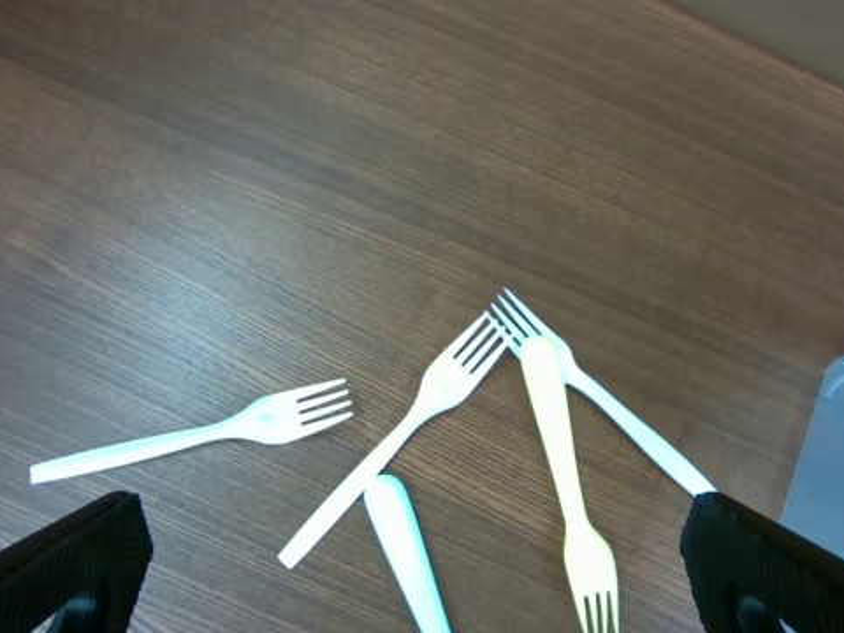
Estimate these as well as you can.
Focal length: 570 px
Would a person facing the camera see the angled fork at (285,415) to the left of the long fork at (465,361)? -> no
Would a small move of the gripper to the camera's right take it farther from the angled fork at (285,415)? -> yes
